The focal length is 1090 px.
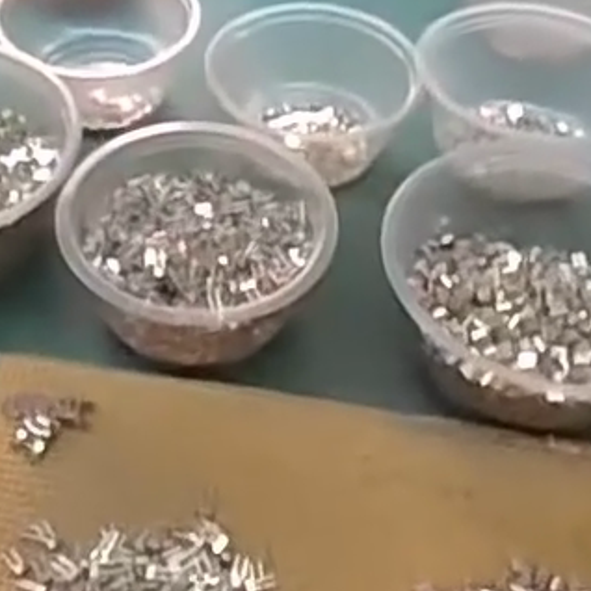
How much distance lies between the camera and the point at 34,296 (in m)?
0.496

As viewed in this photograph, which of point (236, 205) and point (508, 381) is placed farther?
point (236, 205)

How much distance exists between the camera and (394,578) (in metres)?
0.415

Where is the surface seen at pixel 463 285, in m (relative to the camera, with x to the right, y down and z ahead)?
(0.072, -0.005, 0.481)

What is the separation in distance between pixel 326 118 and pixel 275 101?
0.106 ft

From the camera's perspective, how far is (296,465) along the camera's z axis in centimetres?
44.4

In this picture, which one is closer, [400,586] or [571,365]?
[400,586]

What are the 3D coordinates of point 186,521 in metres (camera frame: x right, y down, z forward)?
(-0.042, 0.086, 0.420)

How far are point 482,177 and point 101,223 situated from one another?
20.0 centimetres

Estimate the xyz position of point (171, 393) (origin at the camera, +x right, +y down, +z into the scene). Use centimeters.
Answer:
(-5.2, 4.1, 45.9)

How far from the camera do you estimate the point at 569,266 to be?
510 mm

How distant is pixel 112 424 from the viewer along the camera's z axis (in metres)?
0.444

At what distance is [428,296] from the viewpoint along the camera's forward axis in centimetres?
47.0

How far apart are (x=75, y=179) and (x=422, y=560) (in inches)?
8.20

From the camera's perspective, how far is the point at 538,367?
1.466ft

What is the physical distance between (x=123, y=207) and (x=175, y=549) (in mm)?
154

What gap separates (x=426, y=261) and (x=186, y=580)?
0.179 meters

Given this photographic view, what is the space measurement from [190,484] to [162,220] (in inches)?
4.67

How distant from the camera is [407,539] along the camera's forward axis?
427 mm

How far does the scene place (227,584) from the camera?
1.303 feet
